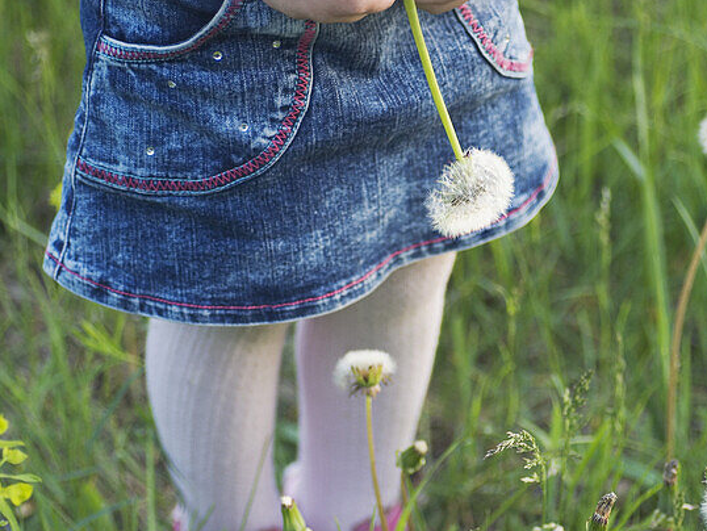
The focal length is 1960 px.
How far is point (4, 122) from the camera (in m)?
1.371
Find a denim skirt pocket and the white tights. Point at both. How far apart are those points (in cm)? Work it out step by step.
Denim skirt pocket: pixel (188, 83), depth ≈ 86.8 cm
White tights: pixel (331, 422), depth ≈ 105.8 cm
Difference in the image plane ≈ 15.6 cm
Depth difference = 105.8 - 86.8 = 19.0 cm
Distance = sqrt(difference in the image plane^2 + depth difference^2) = sqrt(15.6^2 + 19.0^2) = 24.6 cm
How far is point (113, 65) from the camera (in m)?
0.876
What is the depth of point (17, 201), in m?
1.357
